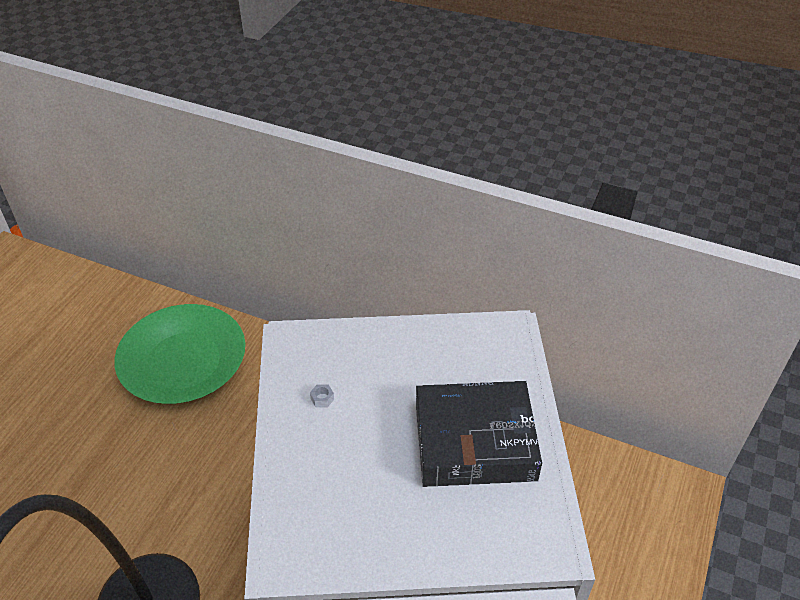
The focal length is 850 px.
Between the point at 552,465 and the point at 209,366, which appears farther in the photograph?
the point at 209,366

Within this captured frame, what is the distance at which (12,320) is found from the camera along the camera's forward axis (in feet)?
4.128

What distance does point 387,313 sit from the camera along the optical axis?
1.202 metres

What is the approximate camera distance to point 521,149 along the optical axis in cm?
308.6

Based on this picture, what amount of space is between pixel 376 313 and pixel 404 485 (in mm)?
615

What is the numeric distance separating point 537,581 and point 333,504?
149 mm

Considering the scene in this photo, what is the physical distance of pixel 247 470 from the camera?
1084mm

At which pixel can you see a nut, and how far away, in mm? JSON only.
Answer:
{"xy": [319, 391], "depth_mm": 661}

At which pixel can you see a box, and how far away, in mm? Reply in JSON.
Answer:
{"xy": [477, 434], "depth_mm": 608}

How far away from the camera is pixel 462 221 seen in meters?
1.021

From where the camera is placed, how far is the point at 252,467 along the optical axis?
1.087m

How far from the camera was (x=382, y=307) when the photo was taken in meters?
1.197

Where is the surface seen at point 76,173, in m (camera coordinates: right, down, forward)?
(-0.486, -0.190, 1.276)

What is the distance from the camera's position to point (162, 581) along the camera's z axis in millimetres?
964

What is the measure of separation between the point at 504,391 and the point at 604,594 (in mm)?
459

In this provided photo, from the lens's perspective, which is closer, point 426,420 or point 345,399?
point 426,420

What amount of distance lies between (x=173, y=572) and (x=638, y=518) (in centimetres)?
55.5

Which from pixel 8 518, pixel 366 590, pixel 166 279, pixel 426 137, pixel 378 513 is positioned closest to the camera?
pixel 366 590

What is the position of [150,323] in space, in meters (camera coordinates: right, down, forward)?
(-0.361, 0.034, 1.230)
